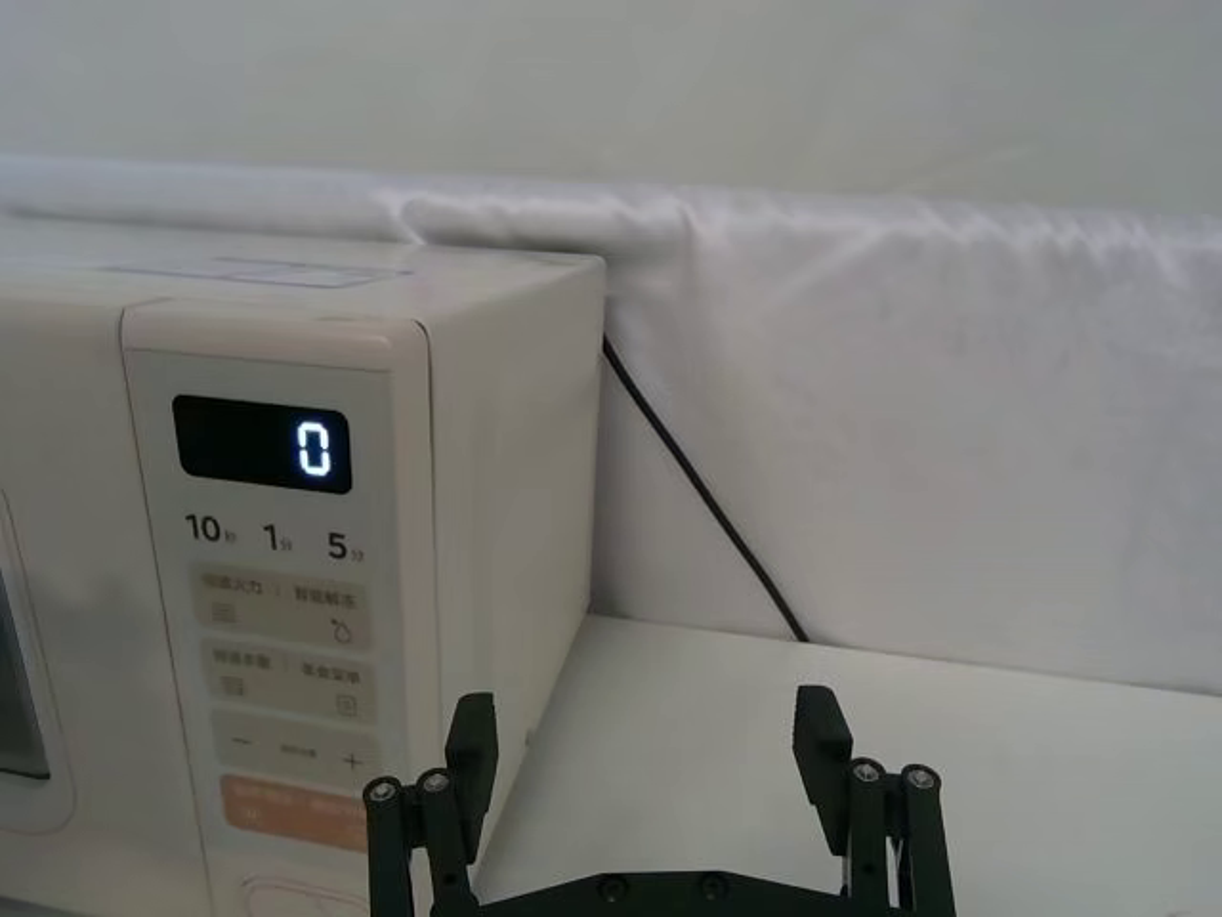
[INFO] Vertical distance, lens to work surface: 29.1 cm
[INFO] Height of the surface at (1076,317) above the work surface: 24.2 cm
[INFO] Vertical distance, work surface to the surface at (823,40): 40.5 cm
